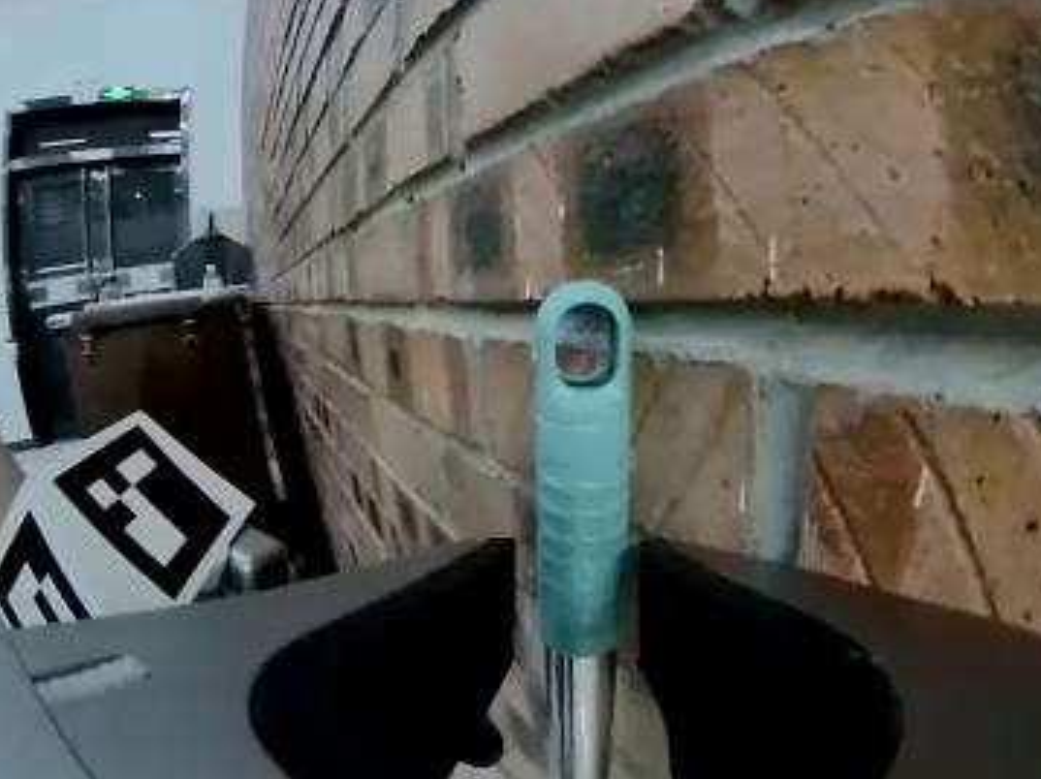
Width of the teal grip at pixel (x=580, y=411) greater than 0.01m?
yes
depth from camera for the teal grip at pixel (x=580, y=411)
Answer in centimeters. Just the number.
9.6
